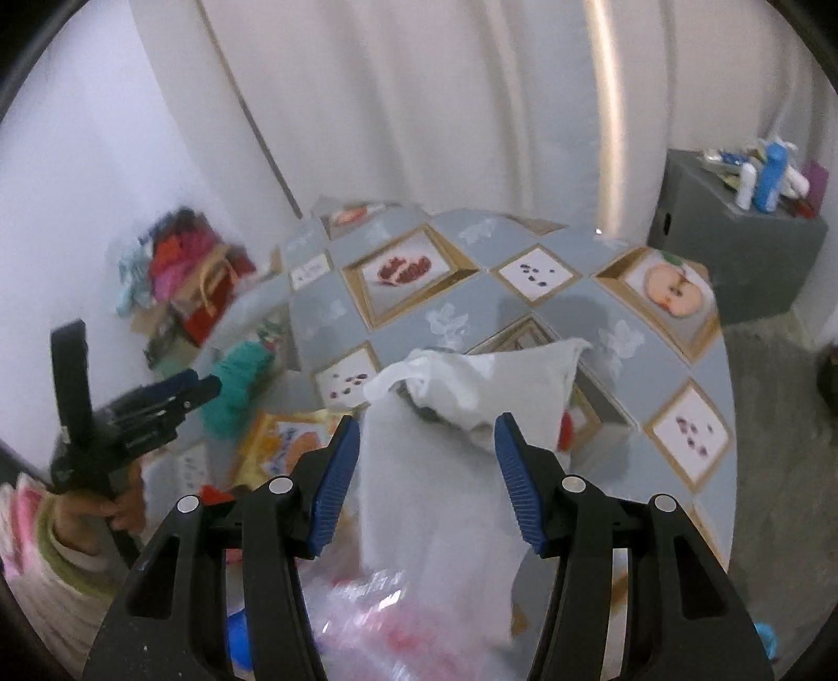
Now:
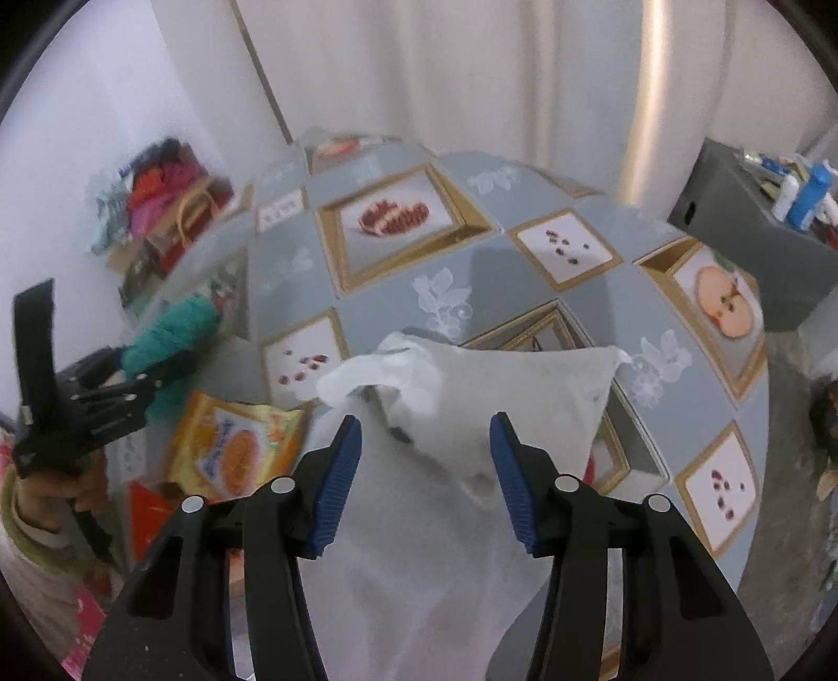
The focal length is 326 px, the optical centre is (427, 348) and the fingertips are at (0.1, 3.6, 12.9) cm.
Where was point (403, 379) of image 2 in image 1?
[424, 372]
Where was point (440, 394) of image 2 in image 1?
[452, 380]
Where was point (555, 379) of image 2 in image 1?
[532, 365]
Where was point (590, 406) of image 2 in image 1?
[561, 382]
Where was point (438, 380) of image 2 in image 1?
[449, 371]
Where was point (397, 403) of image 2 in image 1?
[422, 390]
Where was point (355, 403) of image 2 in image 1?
[393, 395]
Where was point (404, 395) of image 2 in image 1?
[427, 383]
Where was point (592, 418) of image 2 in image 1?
[564, 389]
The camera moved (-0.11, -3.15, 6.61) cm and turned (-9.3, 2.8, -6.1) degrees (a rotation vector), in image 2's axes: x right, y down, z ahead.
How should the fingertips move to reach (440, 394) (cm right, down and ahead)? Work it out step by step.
Same point in image 1: (452, 380)
Lens distortion: small
Without the rotation = (452, 380) rotated by (9.3, -2.8, 6.1) degrees = (435, 329)
Shift in y = 329 − 394 = -65 px
Pixels from centre = 329 − 348 = -19 px
Depth = (focal length × move down − pixels from centre × move ahead) ÷ shift = (326 × (-3.15) − (-19) × 6.61) ÷ (-65) = (-1026.9 − (-125.59)) ÷ (-65) = -901.31 ÷ (-65) = 13.9 cm
Right of the camera = (x − centre x) × depth ÷ focal length = (440 − 427) × 13.9 ÷ 326 = 0.6 cm
Down from the camera = (y − centre y) × depth ÷ focal length = (394 − 348) × 13.9 ÷ 326 = 2.0 cm
Offset = (right, down, depth) − fingertips = (0.6, 2.0, 13.9) − (0.1, 3.6, 12.9) = (0.5, -1.6, 1.0) cm
Between the fingers? maybe
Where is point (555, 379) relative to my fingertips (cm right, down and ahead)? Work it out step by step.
Same point in image 1: (532, 365)
Lens distortion: small
Without the rotation = (532, 365) rotated by (9.3, -2.8, 6.1) degrees = (515, 322)
Shift in y = 322 − 379 = -57 px
Pixels from centre = 322 − 348 = -26 px
Depth = (focal length × move down − pixels from centre × move ahead) ÷ shift = (326 × (-3.15) − (-26) × 6.61) ÷ (-57) = (-1026.9 − (-171.86)) ÷ (-57) = -855.04 ÷ (-57) = 15.0 cm
Right of the camera ≈ 6.3 cm
Down from the camera ≈ 1.5 cm
Offset = (right, down, depth) − fingertips = (6.3, 1.5, 15.0) − (0.1, 3.6, 12.9) = (6.2, -2.1, 2.1) cm
Between the fingers? no
